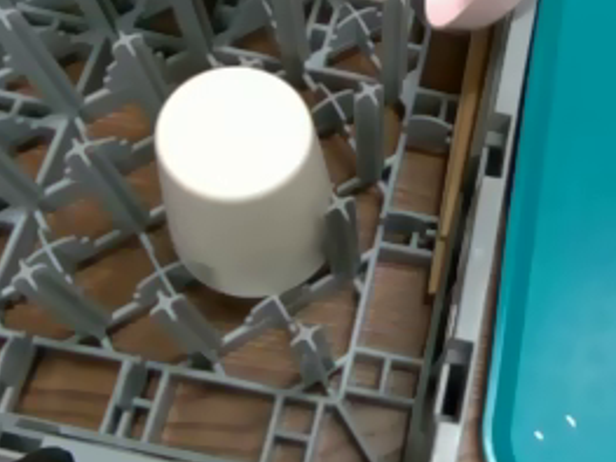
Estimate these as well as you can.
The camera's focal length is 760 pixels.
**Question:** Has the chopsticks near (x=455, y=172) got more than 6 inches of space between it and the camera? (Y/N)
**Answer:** Y.

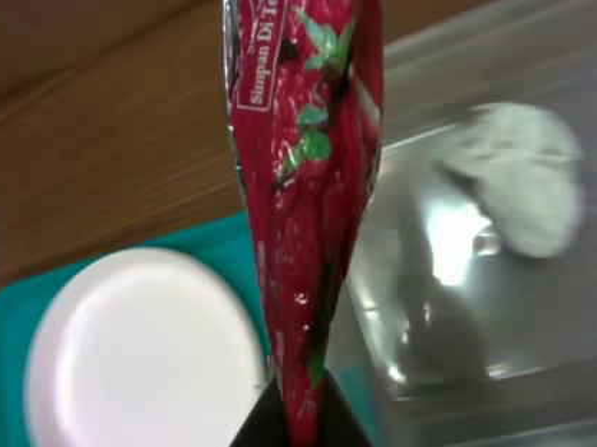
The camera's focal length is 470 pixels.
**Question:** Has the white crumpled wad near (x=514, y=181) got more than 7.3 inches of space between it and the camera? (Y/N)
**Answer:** Y.

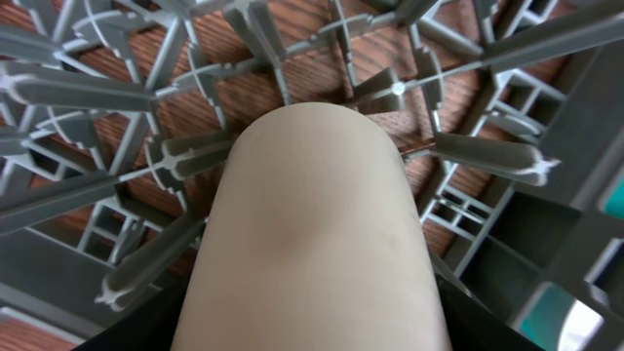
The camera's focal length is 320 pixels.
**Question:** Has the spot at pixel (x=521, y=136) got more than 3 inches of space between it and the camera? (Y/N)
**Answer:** Y.

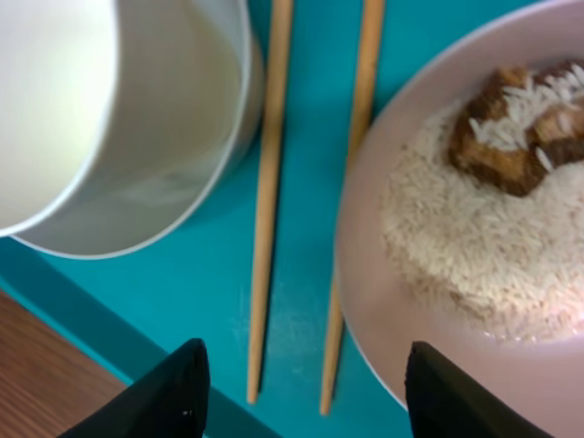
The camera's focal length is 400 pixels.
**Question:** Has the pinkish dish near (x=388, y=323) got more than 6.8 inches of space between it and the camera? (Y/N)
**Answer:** N.

